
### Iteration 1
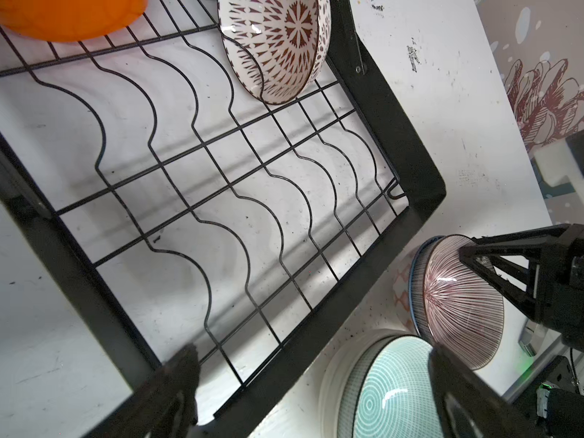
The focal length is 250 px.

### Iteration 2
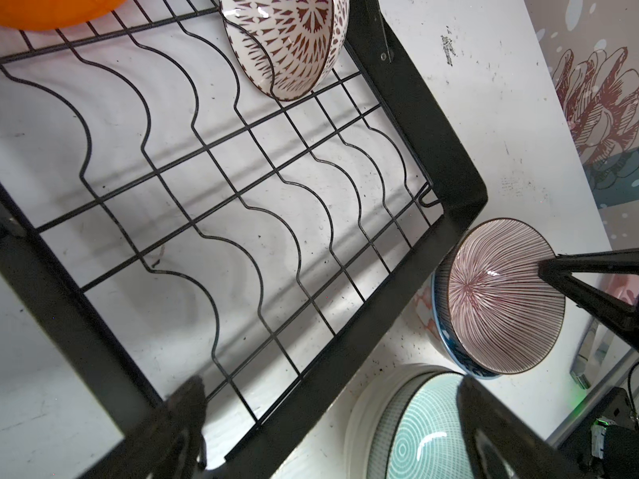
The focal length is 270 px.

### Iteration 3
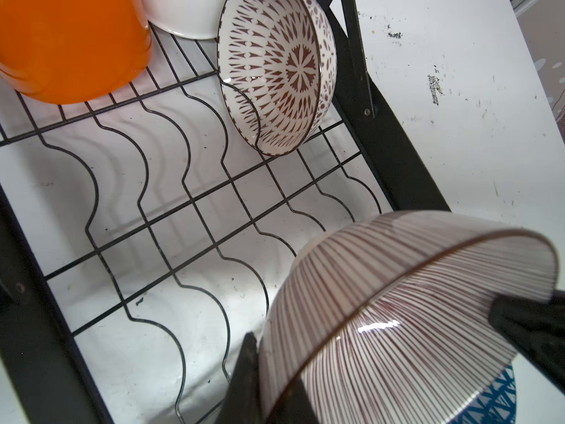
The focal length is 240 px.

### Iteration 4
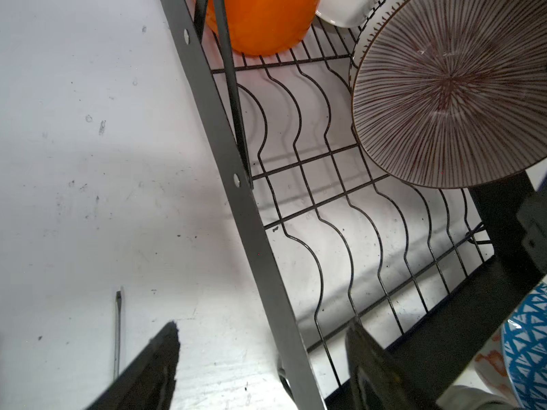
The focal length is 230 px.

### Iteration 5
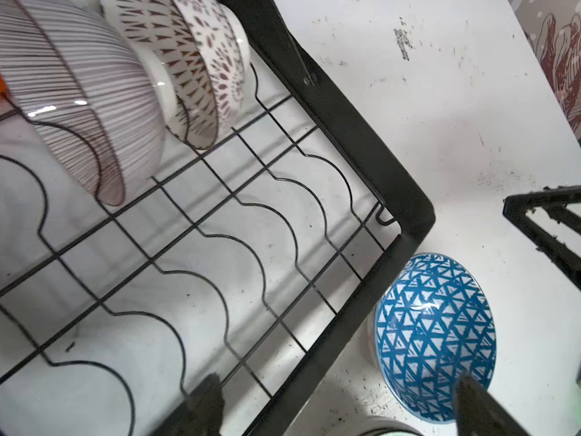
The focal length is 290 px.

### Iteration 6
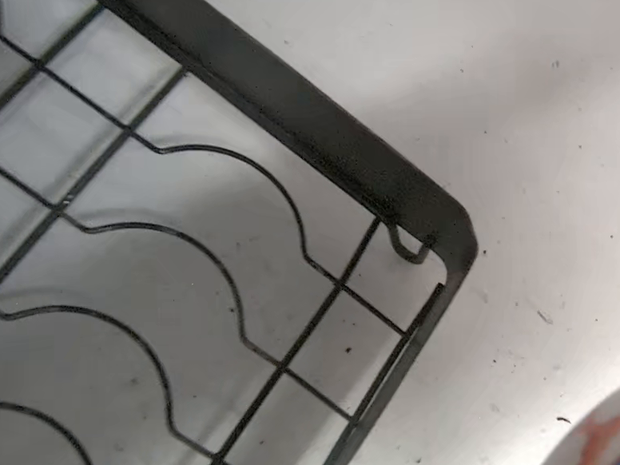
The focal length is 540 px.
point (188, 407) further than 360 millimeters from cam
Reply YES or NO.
NO

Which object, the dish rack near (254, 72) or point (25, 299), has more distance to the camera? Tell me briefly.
Point (25, 299), it's more distant.

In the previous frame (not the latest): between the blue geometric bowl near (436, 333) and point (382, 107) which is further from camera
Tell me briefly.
That's point (382, 107).

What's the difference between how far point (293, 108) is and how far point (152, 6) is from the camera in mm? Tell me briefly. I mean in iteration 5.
By about 66 millimeters.

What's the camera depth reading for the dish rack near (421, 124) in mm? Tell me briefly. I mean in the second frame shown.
Maybe 245 millimeters.

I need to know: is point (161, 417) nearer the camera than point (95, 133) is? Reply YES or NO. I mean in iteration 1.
YES

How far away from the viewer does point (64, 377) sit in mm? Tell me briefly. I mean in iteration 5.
It's about 207 millimeters away.

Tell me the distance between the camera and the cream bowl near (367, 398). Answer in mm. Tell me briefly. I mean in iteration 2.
Depth: 194 millimeters.

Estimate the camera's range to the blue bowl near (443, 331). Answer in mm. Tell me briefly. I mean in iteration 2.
The blue bowl near (443, 331) sits about 207 millimeters away.

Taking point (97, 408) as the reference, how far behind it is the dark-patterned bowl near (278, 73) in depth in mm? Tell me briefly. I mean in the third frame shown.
The dark-patterned bowl near (278, 73) sits 78 millimeters further back.

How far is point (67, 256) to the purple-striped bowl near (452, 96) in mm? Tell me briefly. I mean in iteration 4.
It comes to 289 millimeters.

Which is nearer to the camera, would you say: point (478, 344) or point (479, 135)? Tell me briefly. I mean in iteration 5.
Point (478, 344), it seems.

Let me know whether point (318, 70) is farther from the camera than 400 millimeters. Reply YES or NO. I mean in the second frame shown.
NO

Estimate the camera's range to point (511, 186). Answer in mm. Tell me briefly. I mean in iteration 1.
I'd say 426 millimeters.

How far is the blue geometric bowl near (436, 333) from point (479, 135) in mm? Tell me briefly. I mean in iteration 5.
I get 258 millimeters.

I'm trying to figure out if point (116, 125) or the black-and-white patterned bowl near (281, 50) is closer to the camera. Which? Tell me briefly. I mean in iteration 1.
That's point (116, 125).

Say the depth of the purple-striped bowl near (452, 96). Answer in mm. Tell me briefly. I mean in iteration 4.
Its depth is about 173 millimeters.

